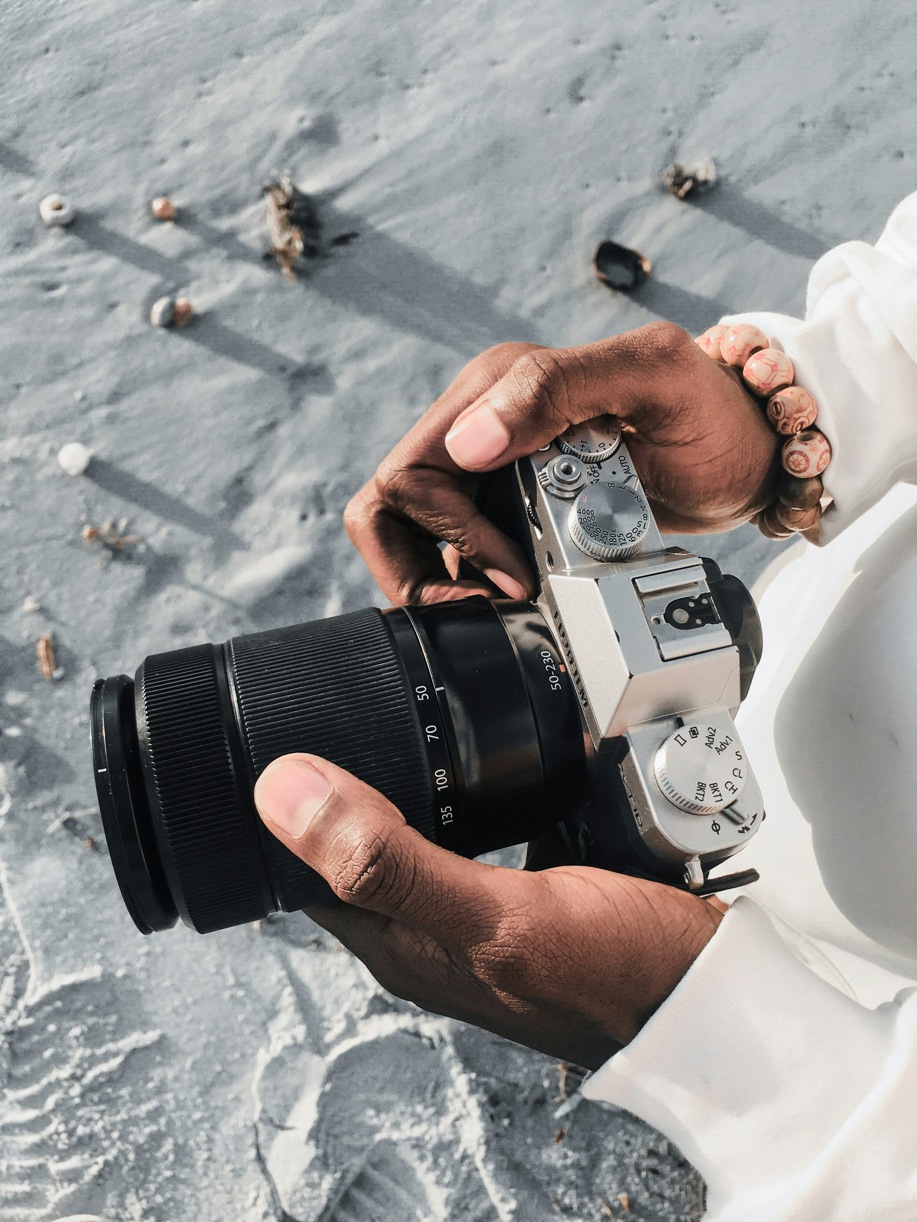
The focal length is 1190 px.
(1) Depth to the beaded bracelet at (783,421), please.
Options: 14.6 centimetres | 31.6 centimetres | 6.8 centimetres | 68.2 centimetres
Solution: 31.6 centimetres
(2) At what distance from the camera does the ribbed lens grip at (333,717) appear?
Options: 169.7 centimetres | 50.7 centimetres | 27.7 centimetres | 92.7 centimetres
Solution: 27.7 centimetres
(3) From where this photo was taken, how far away is the camera at (457,714)?
Options: 28.3 centimetres | 15.8 centimetres | 50.8 centimetres
Solution: 28.3 centimetres
(4) Farther one, pixel (670,734) or pixel (400,532)?
Options: pixel (400,532) | pixel (670,734)
Solution: pixel (400,532)
(5) please estimate depth for the black zoom lens at (351,711)
Options: 27.8 centimetres | 19.3 centimetres
Solution: 27.8 centimetres
(6) Find the distance between pixel (173,685) and the camera.
Options: 27.9 centimetres | 41.1 centimetres
Solution: 27.9 centimetres
(7) At what distance from the camera does pixel (235,876) appear?
Options: 14.4 centimetres | 27.5 centimetres
Solution: 27.5 centimetres
